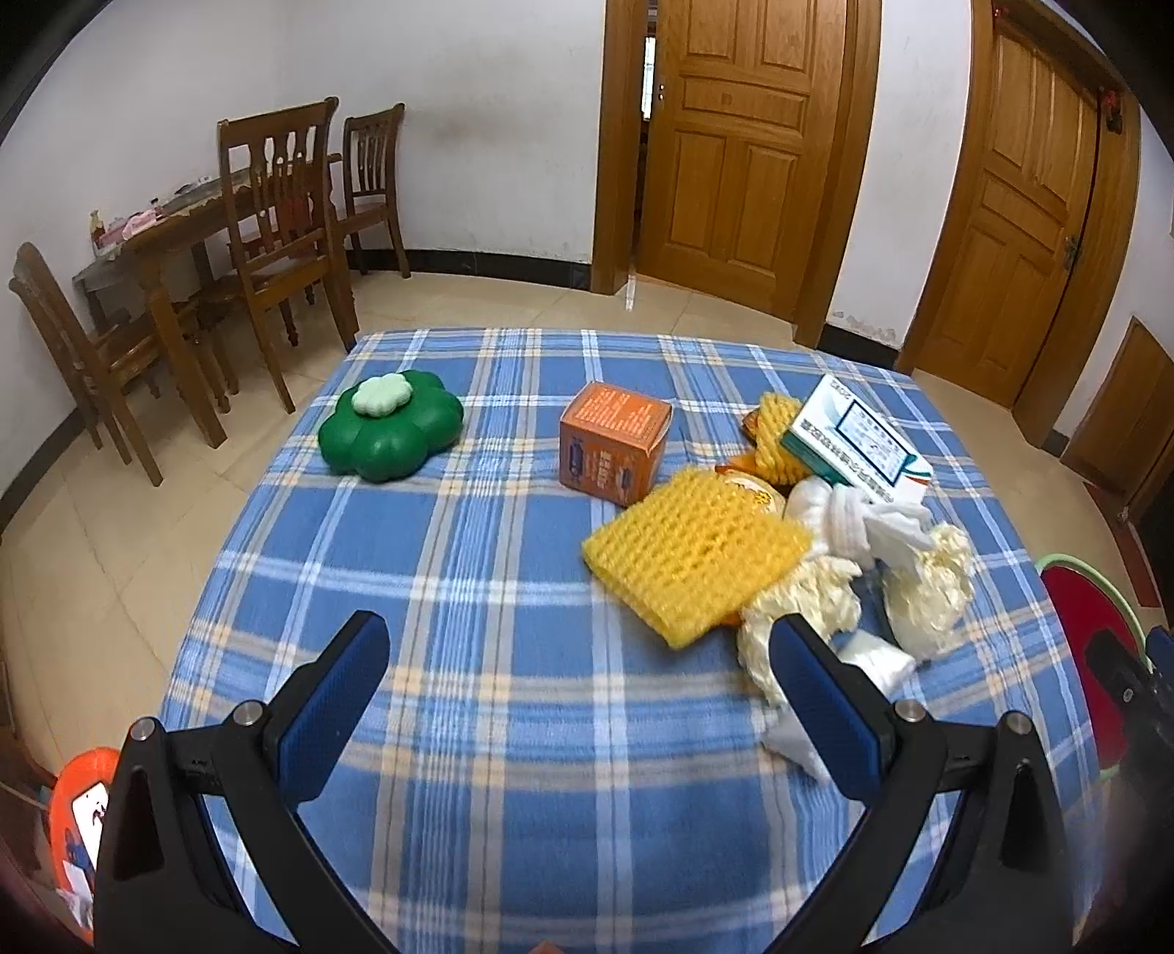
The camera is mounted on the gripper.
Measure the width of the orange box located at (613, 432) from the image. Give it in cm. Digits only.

5.3

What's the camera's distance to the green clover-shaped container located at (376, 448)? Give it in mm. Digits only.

239

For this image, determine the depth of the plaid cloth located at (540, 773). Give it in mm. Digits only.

148

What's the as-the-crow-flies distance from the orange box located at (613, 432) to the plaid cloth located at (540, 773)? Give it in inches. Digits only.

6.2

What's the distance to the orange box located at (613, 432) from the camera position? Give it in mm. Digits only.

219

